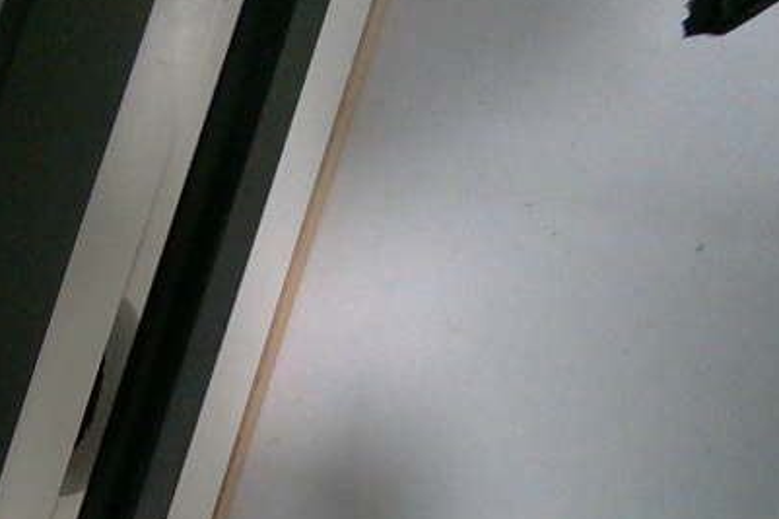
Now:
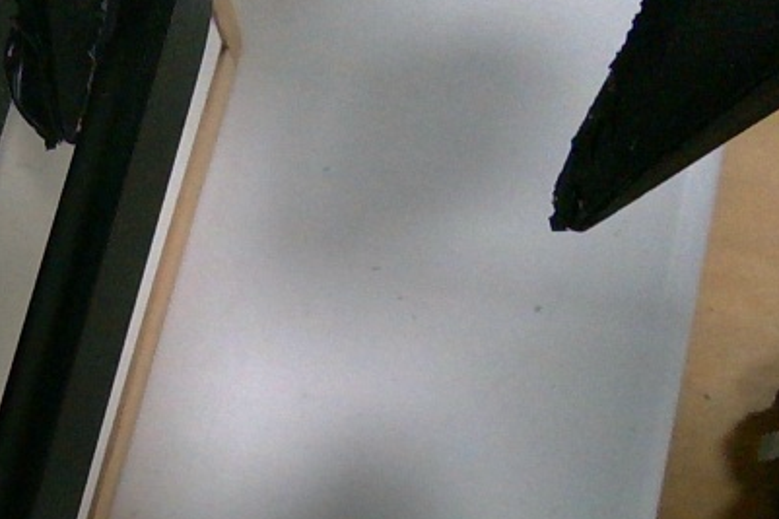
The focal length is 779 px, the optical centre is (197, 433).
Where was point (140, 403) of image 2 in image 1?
[283, 333]
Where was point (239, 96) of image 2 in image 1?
[391, 25]
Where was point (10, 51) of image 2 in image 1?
moved
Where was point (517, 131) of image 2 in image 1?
[688, 61]
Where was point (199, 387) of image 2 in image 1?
[343, 319]
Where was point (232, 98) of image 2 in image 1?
[383, 27]
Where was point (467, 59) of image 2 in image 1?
out of view
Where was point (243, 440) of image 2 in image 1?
[388, 371]
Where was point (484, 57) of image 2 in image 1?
out of view
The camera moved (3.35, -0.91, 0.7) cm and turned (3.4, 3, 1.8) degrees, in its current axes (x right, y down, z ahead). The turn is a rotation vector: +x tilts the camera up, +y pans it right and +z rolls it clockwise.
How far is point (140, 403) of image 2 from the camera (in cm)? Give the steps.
Same point in image 1: (283, 333)
Lens distortion: small
Without the rotation = (283, 333) rotated by (-3.4, -3, -1.8) degrees = (239, 378)
Parallax in x = 239 - 140 = 99 px
Pixels from centre = 239 - 197 = 42 px
Depth = (focal length × move right - pixels from centre × move ahead) / parallax = (779 × 3.35 - 42 × 0.7) / 99 = (2609.65 - 29.4) / 99 = 2580.25 / 99 = 26.1 cm
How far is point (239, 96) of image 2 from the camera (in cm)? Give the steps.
Same point in image 1: (391, 25)
Lens distortion: small
Without the rotation = (391, 25) rotated by (-3.4, -3, -1.8) degrees = (332, 81)
Parallax in x = 332 - 239 = 93 px
Pixels from centre = 332 - 197 = 135 px
Depth = (focal length × move right - pixels from centre × move ahead) / parallax = (779 × 3.35 - 135 × 0.7) / 93 = (2609.65 - 94.5) / 93 = 2515.15 / 93 = 27.0 cm
